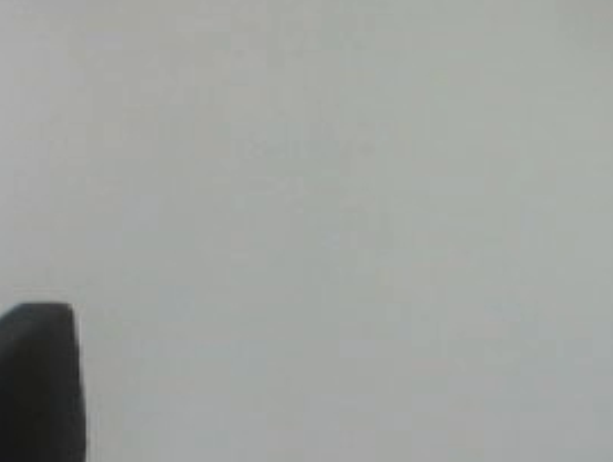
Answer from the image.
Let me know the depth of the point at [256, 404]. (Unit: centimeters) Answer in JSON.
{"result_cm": 46.3}
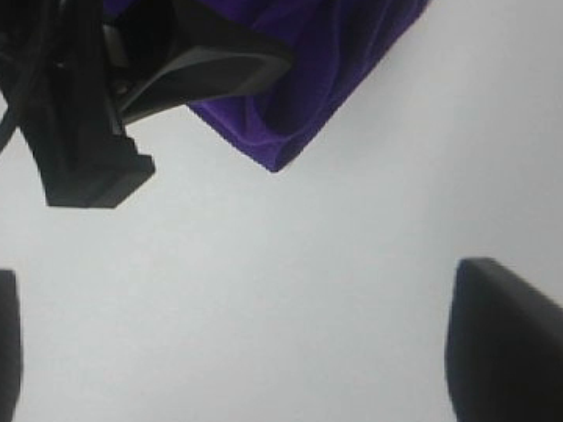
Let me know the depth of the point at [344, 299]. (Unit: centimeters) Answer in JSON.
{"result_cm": 35.8}
